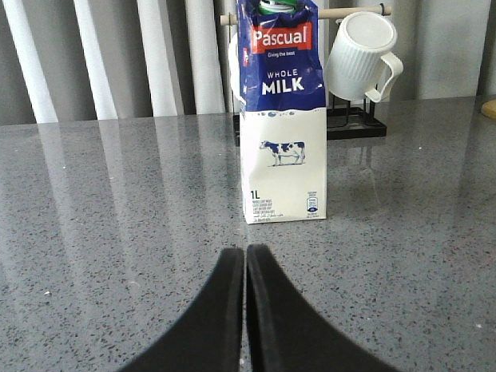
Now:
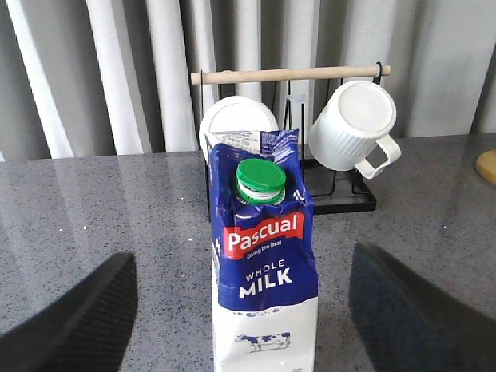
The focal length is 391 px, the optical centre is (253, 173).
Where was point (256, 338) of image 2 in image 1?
[277, 146]
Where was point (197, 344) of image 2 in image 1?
[228, 201]
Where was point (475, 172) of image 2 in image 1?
[480, 114]
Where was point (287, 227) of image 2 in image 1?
[299, 40]
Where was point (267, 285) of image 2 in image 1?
[284, 89]
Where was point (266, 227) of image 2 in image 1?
[282, 35]
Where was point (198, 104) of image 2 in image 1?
[225, 66]
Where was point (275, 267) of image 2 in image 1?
[290, 74]
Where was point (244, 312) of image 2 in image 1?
[267, 111]
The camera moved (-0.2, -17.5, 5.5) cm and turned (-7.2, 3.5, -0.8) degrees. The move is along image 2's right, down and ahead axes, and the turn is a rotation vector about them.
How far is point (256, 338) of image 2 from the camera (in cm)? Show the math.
In image 1: (277, 146)
Lens distortion: small
With the camera's turn undone = (277, 146) rotated by (7.2, -3.5, 0.8) degrees = (254, 96)
Disparity in y = 96 - 338 = -242 px
Pixels from centre = 96 - 173 = -77 px
Depth = (focal length × move down - pixels from centre × move ahead) / disparity = (391 × (-17.5) - (-77) × 5.5) / (-242) = (-6842.5 - (-423.5)) / (-242) = -6419 / (-242) = 26.5 cm
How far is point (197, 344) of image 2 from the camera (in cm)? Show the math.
In image 1: (228, 201)
Lens distortion: small
With the camera's turn undone = (228, 201) rotated by (7.2, -3.5, 0.8) degrees = (204, 151)
Disparity in y = 151 - 344 = -193 px
Pixels from centre = 151 - 173 = -22 px
Depth = (focal length × move down - pixels from centre × move ahead) / disparity = (391 × (-17.5) - (-22) × 5.5) / (-193) = (-6842.5 - (-121)) / (-193) = -6721.5 / (-193) = 34.8 cm
